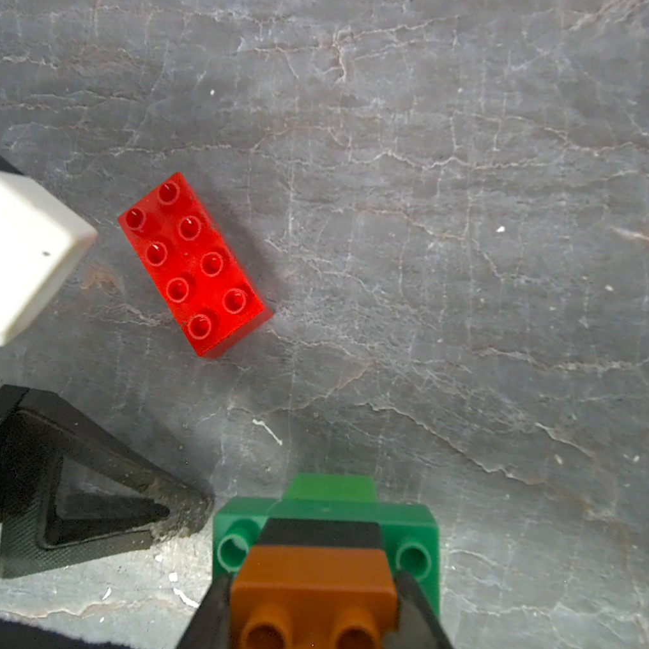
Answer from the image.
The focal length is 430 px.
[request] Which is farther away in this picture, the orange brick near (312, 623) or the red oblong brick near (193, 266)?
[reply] red oblong brick
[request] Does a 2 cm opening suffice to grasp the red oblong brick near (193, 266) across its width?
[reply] no
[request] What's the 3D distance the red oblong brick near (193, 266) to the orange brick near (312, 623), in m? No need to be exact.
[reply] 0.13
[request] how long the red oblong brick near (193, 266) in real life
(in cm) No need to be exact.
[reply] 7
